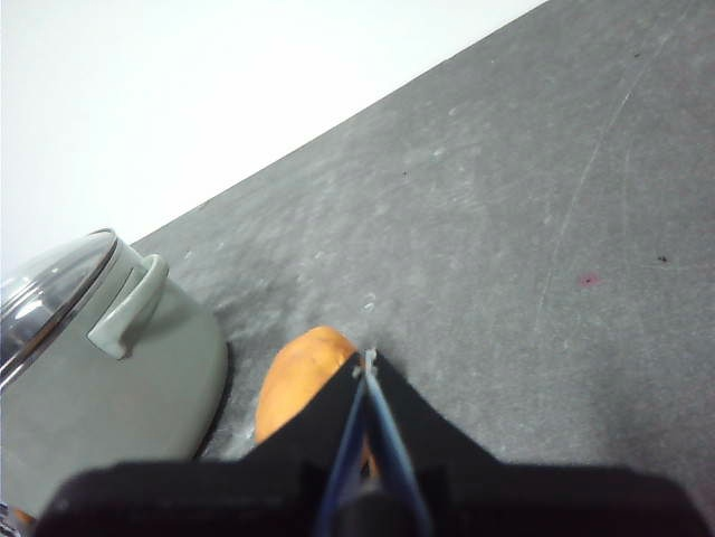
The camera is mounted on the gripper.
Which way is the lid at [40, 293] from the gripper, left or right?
left
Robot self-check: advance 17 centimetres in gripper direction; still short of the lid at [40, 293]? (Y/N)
Y
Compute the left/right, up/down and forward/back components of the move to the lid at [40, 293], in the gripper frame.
27.5 centimetres to the left, 10.4 centimetres down, 27.6 centimetres forward
